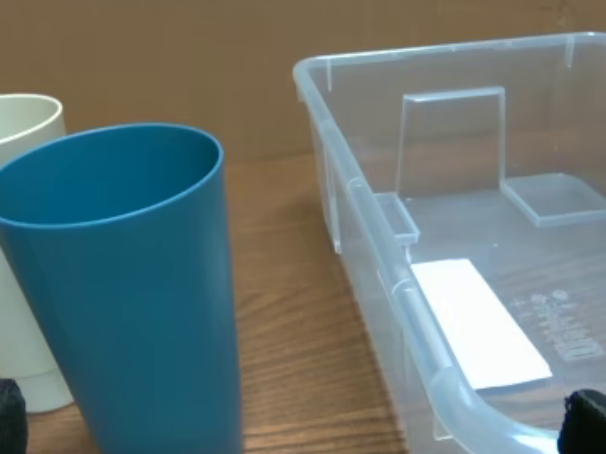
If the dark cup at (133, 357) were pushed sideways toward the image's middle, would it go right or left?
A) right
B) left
A

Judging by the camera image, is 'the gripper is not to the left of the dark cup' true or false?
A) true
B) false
A

